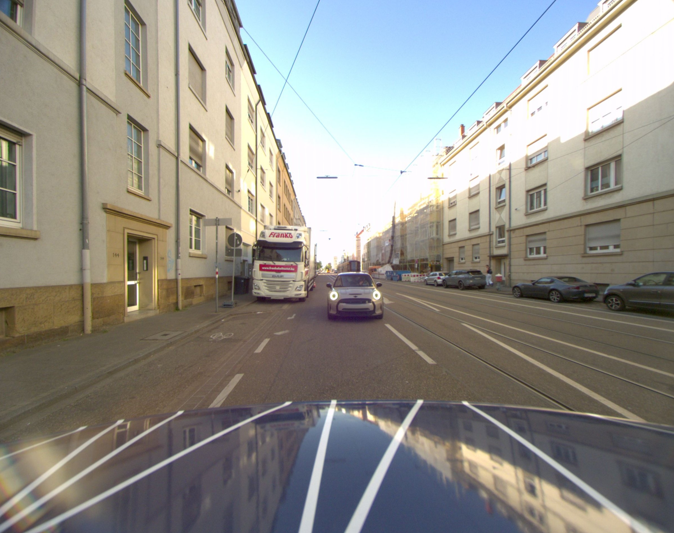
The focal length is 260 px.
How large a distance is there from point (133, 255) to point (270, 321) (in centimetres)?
456

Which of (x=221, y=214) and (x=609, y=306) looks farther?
(x=221, y=214)

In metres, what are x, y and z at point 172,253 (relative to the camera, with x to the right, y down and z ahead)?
(-5.76, -0.46, 8.83)

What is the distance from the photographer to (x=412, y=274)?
3449 centimetres

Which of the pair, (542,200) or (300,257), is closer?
(300,257)

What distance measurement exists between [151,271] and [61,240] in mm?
2777

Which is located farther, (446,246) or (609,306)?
(446,246)

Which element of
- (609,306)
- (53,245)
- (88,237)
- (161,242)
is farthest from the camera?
(609,306)

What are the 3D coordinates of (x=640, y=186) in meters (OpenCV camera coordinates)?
(14.08, -3.70, 12.13)

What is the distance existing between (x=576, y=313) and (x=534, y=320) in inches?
121

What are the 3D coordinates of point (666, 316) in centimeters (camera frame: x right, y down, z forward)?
(1127, 172, 885)

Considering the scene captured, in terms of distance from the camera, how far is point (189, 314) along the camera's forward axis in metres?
8.74

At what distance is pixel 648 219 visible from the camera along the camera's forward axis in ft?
38.7

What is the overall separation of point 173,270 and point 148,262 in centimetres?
120

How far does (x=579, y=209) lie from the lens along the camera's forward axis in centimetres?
1499

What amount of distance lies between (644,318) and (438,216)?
2447 cm

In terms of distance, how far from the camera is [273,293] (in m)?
11.4

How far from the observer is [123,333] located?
6144mm

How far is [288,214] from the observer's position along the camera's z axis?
39181 mm

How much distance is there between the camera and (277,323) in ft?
26.5

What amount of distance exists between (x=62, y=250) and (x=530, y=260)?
23323mm

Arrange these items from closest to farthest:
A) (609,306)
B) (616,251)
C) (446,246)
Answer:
(609,306) < (616,251) < (446,246)

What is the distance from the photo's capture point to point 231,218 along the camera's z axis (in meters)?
14.6
